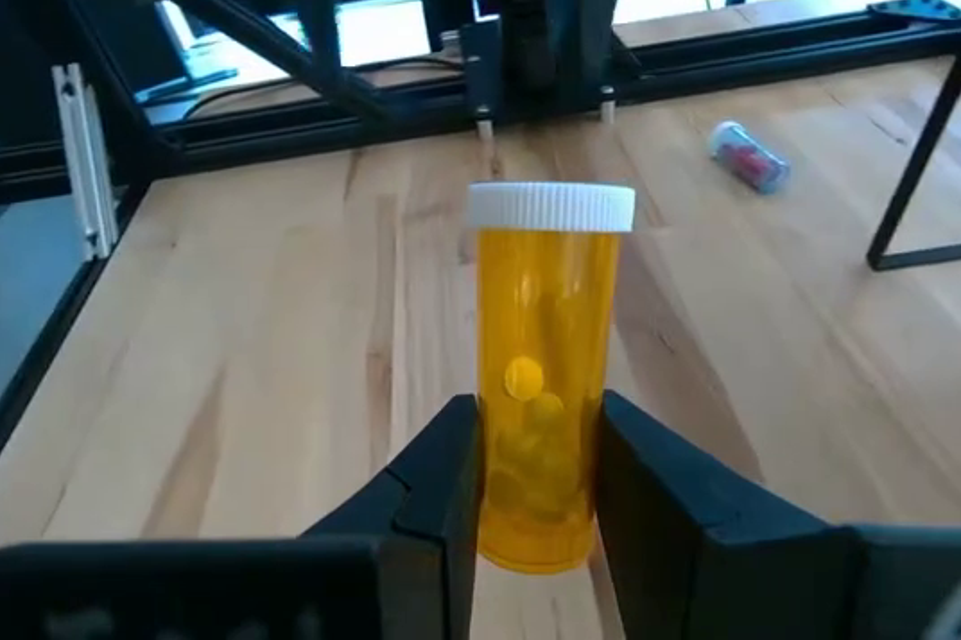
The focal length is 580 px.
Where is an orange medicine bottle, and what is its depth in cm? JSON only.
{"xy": [547, 354], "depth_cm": 9.1}
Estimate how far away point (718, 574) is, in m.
0.056
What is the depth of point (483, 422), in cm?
9.7
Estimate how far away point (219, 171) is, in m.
0.523
